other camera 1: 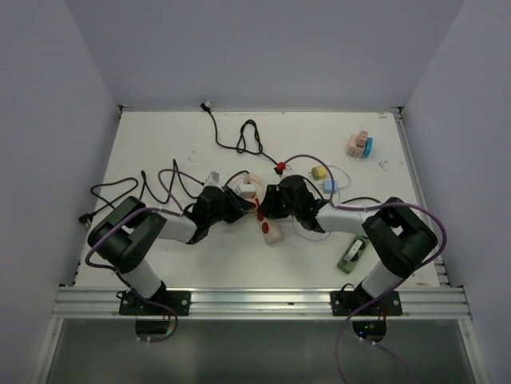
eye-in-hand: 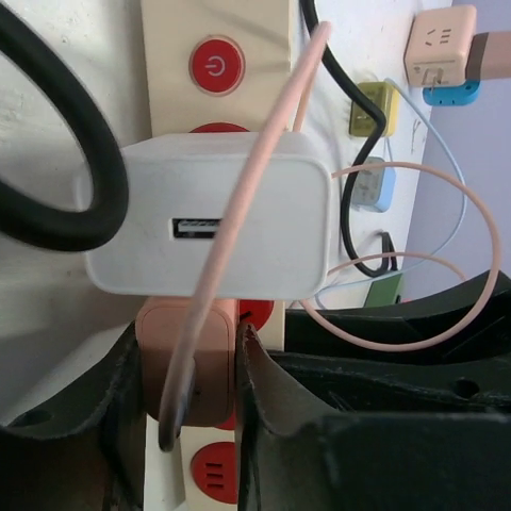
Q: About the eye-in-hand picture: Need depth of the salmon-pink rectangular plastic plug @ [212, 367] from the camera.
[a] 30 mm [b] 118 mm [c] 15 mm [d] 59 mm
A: [b] 118 mm
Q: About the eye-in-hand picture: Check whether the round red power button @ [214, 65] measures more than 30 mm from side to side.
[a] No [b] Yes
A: [a] No
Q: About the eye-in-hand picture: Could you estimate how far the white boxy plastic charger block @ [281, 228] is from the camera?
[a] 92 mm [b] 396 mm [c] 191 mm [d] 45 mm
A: [a] 92 mm
